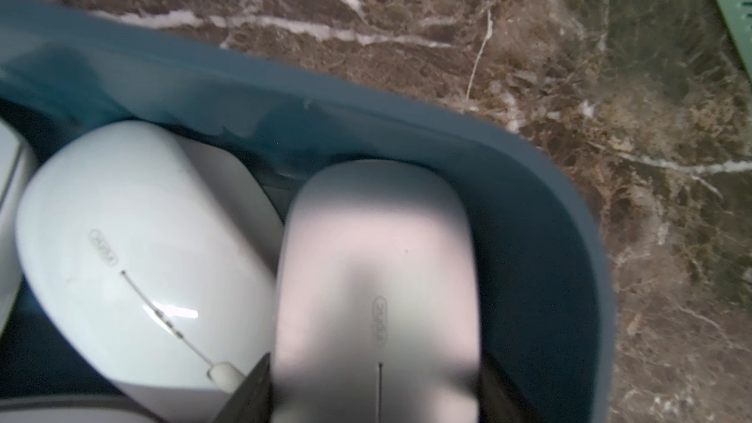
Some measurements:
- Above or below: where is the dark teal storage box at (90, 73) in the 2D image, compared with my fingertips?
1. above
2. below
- 1
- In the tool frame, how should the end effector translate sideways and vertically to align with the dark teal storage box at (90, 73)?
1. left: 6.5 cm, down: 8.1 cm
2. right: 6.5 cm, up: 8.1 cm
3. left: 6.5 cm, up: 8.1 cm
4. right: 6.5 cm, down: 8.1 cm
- 3
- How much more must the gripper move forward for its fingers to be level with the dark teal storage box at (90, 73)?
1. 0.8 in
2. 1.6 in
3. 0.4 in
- 3
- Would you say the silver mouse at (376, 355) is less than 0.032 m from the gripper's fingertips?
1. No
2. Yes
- 2
